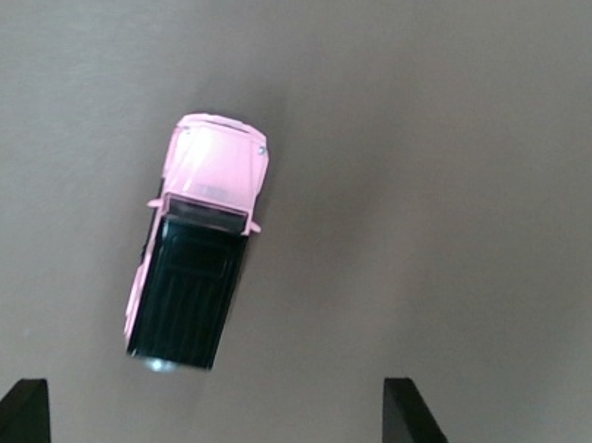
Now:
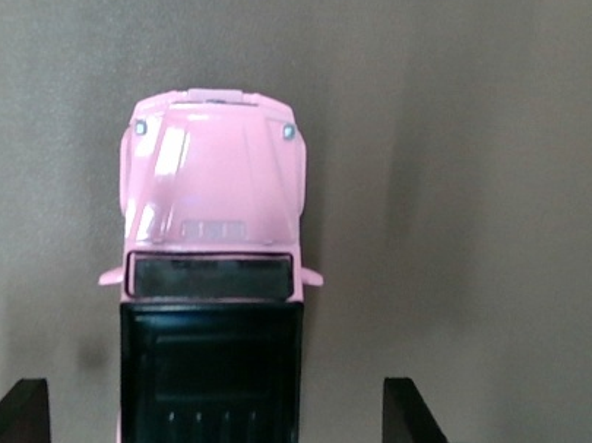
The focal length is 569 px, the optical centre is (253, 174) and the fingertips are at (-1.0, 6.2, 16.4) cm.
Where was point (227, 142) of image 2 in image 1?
[227, 149]
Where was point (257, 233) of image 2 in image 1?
[233, 198]
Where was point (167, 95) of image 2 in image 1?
[201, 115]
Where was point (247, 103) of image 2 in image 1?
[243, 130]
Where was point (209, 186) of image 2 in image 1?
[213, 169]
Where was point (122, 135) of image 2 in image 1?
[170, 128]
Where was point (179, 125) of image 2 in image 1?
[204, 134]
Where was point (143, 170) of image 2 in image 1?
[181, 153]
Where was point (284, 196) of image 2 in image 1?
[250, 183]
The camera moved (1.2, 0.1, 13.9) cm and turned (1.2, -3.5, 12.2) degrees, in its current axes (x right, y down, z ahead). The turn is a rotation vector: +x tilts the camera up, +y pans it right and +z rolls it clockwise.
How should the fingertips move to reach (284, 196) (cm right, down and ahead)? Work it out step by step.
Same point in image 1: (250, 183)
Lens distortion: small
With the camera's turn undone = (250, 183) rotated by (-1.2, 3.5, -12.2) degrees = (288, 192)
Shift in x = 288 - 284 = 4 px, too small to triangulate
Estimated depth ≈ 14.9 cm
Right of the camera = (x - centre x) · depth / focal length = (284 - 253) · 14.9 / 569 = 0.8 cm
Down from the camera = (y - centre y) · depth / focal length = (196 - 174) · 14.9 / 569 = 0.6 cm
Offset = (right, down, depth) - fingertips = (0.8, 0.6, 14.9) - (-1.0, 6.2, 16.4) = (1.8, -5.6, -1.5) cm
Would the fingertips close on that exact spot? no
